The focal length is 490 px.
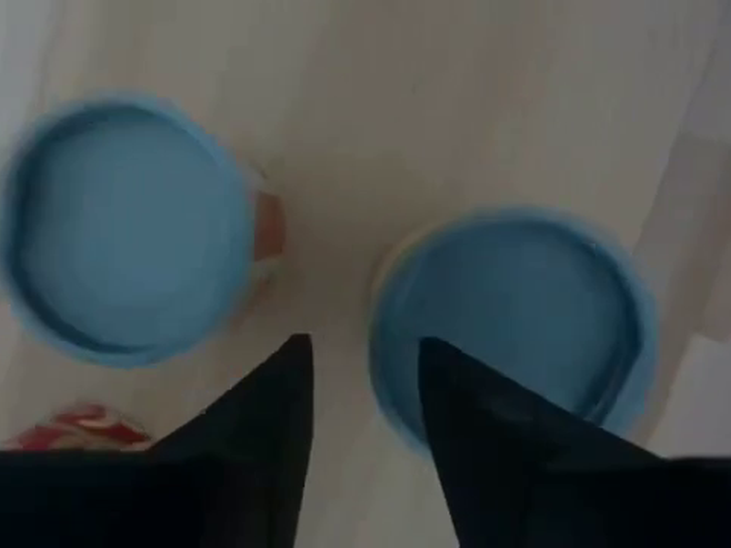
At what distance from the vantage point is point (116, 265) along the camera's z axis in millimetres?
117

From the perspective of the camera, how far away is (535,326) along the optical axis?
4.81 inches

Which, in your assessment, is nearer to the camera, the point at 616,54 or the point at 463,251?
the point at 463,251

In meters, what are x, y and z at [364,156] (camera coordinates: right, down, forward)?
(-0.001, -0.040, 0.168)

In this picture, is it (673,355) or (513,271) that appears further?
(673,355)

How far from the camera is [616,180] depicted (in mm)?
170

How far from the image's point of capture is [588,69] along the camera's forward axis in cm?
16.6

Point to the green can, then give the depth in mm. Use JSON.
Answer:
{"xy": [510, 328], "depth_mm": 122}

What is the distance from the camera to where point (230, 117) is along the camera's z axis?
16.7cm

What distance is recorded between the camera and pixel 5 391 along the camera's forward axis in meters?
0.220

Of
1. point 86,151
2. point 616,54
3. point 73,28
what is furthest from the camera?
point 73,28

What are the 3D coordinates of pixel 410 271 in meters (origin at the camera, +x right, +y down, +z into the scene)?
(0.010, -0.001, 0.119)

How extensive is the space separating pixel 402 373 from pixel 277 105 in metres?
0.101

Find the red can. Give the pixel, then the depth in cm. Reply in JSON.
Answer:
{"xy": [127, 229], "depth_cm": 11.6}

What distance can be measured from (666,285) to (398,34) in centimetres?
15.3

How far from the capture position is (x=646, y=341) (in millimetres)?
121

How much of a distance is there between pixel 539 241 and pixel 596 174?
0.067 metres

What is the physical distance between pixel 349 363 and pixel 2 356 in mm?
171

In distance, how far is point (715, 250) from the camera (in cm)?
21.6
